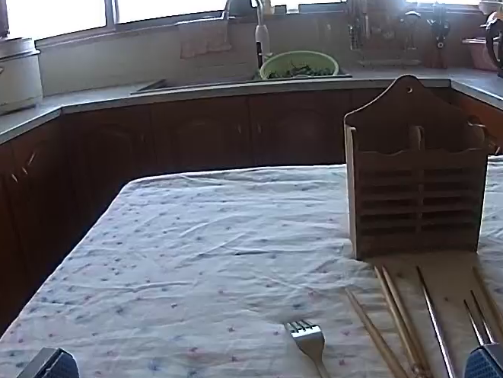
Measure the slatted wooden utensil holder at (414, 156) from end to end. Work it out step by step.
Actual size ≈ 19.1 cm
Opposite edges: (412, 76), (422, 250)
Size in the image = √((422 - 412)² + (250 - 76)²) = 174 px
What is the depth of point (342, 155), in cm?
163.8
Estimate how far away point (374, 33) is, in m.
1.816
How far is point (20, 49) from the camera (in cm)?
161.5
